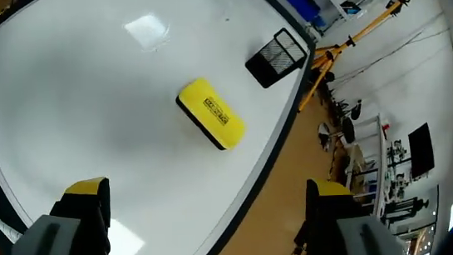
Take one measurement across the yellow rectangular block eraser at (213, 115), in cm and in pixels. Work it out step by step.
Actual size ≈ 10.9 cm
Opposite edges: (187, 86), (237, 143)
Apparent size = √((237 − 187)² + (143 − 86)²) = 76 px
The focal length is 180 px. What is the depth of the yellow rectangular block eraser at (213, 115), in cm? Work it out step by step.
Depth = focal length × actual size / apparent size = 180 × 10.9 / 76 = 25.8 cm
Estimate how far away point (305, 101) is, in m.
1.649
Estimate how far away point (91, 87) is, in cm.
20.8
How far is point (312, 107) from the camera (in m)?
1.850
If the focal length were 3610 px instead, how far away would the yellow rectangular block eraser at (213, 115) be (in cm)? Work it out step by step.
Depth = focal length × actual size / apparent size = 3610 × 10.9 / 76 = 517.8 cm
